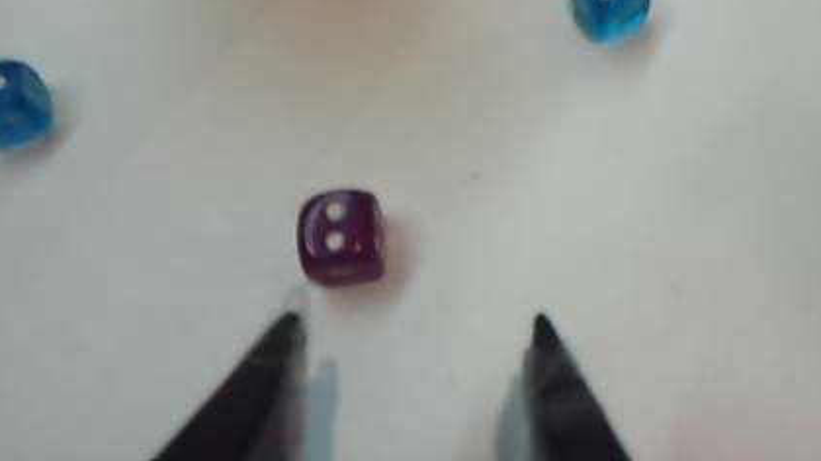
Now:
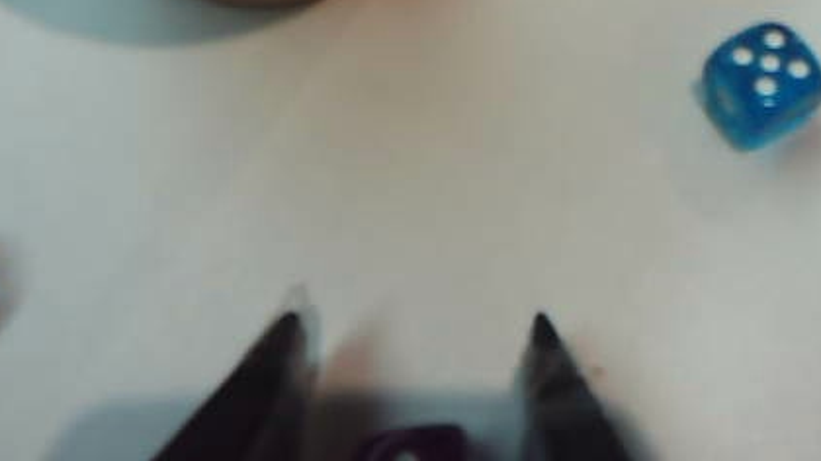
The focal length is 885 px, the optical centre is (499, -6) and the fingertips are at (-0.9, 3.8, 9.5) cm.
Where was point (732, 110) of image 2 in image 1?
[585, 12]
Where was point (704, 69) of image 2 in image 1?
out of view
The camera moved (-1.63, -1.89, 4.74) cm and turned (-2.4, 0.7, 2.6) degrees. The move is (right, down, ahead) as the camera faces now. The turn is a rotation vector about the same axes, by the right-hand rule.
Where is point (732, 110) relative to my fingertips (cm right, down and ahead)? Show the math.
Match in image 1: (585, 12)
Lens distortion: small
With the camera's turn undone = (585, 12) rotated by (2.4, -0.7, -2.6) degrees = (574, -29)
Parallax in x = 574 - 732 = -158 px
Pixels from centre = 574 - 499 = 75 px
Depth = (focal length · move right - pixels from centre · move ahead) / parallax = (885 · (-1.63) - 75 · 4.74) / (-158) = (-1442.55 - 355.5) / (-158) = -1798.05 / (-158) = 11.4 cm
Right of the camera = (x - centre x) · depth / focal length = (732 - 499) · 11.4 / 885 = 3.0 cm
Down from the camera = (y - centre y) · depth / focal length = (110 - (-6)) · 11.4 / 885 = 1.5 cm
Offset = (right, down, depth) - fingertips = (3.0, 1.5, 11.4) - (-0.9, 3.8, 9.5) = (3.9, -2.3, 1.9) cm
Would the fingertips close on that exact spot? no
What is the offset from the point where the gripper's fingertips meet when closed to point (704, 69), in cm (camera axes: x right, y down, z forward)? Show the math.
Match in image 1: out of view, so can't triangulate
Depth ≈ 11.7 cm
Right of the camera = (x - centre x) · depth / focal length = (704 - 499) · 11.7 / 885 = 2.7 cm
Down from the camera = (y - centre y) · depth / focal length = (69 - (-6)) · 11.7 / 885 = 1.0 cm
Offset = (right, down, depth) - fingertips = (2.7, 1.0, 11.7) - (-0.9, 3.8, 9.5) = (3.6, -2.8, 2.2) cm
Would the fingertips close on that exact spot? no
